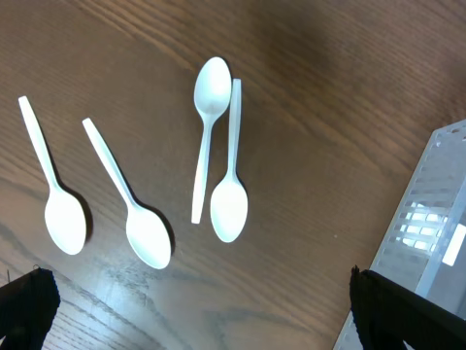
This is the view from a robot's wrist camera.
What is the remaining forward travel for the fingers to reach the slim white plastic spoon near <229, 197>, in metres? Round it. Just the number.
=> 0.20
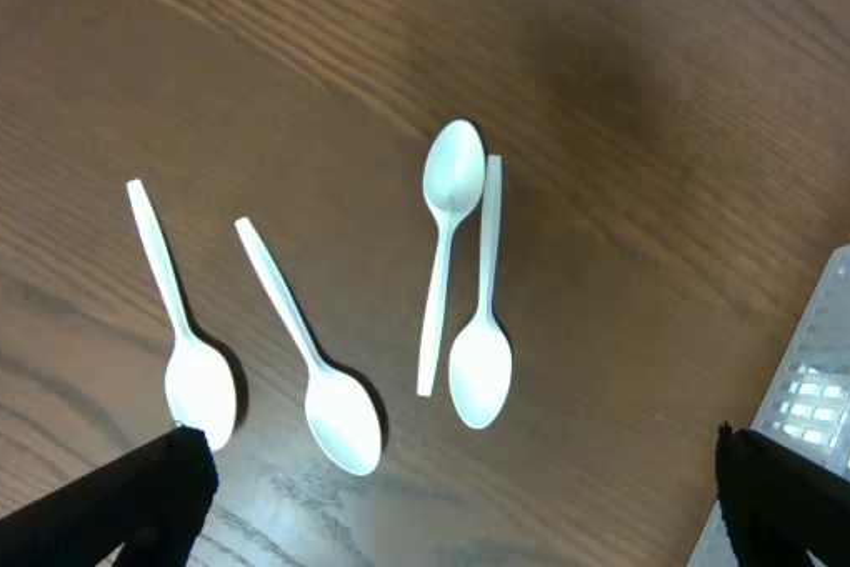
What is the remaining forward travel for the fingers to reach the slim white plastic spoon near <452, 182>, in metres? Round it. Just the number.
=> 0.25
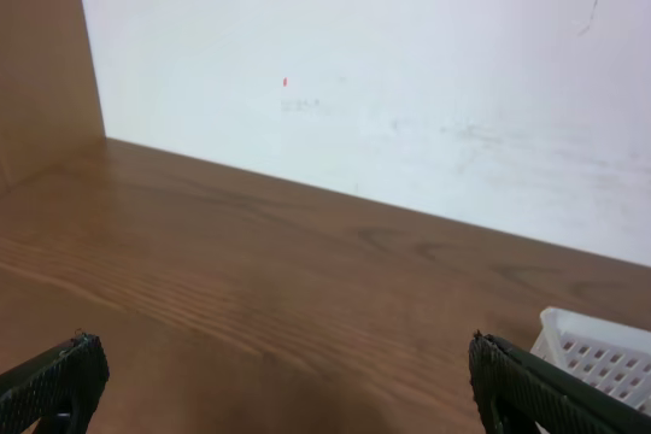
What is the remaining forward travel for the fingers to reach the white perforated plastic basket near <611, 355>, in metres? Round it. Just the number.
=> 0.19
